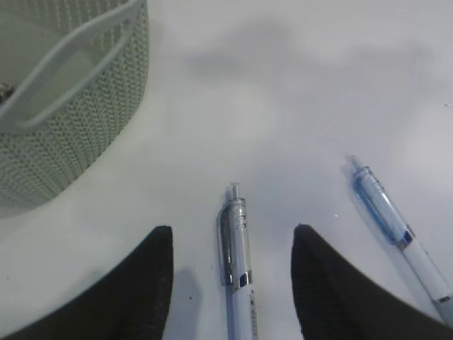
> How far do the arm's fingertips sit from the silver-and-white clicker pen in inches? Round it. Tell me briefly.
The Euclidean distance from the gripper fingertips to the silver-and-white clicker pen is 3 inches.
